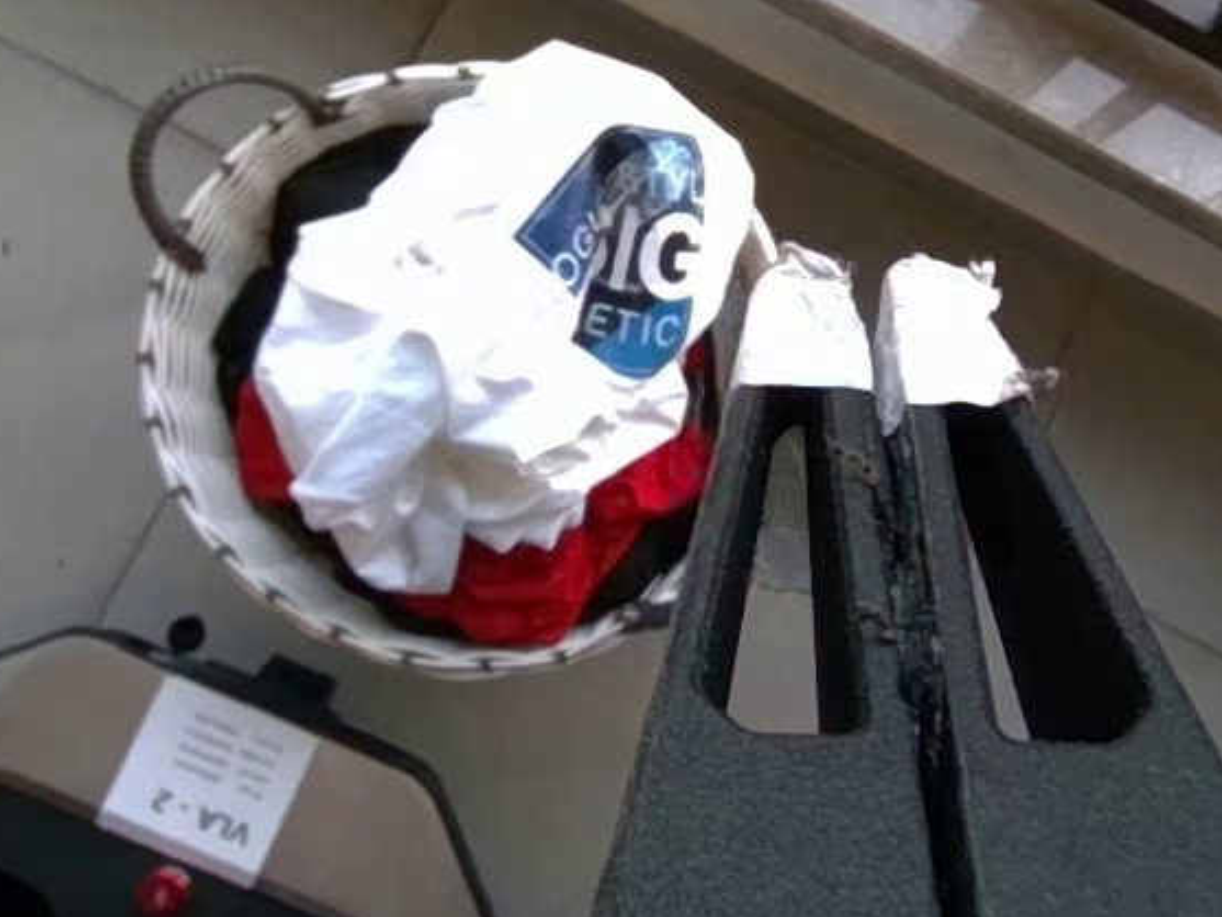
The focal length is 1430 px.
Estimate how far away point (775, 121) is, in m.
1.284
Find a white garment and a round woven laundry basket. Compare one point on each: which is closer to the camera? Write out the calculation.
White garment: pixel (501, 301), depth ≈ 73.7 cm
Round woven laundry basket: pixel (218, 242), depth ≈ 87.9 cm
Compare the depths: 73.7 < 87.9
Answer: white garment
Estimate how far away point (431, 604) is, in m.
0.840
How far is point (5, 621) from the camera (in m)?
1.156
